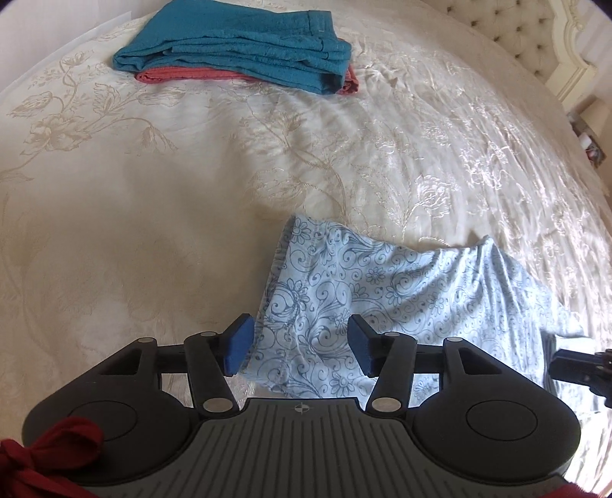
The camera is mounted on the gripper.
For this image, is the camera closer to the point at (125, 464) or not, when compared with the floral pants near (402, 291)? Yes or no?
yes
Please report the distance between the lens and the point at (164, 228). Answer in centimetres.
The depth is 19.2 cm.
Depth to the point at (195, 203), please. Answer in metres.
Roughly 0.209 m.
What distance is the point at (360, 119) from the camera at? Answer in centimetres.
Its depth is about 31.3 cm.
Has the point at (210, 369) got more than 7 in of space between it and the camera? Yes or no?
no
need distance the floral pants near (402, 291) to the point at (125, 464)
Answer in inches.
8.5 in or so.
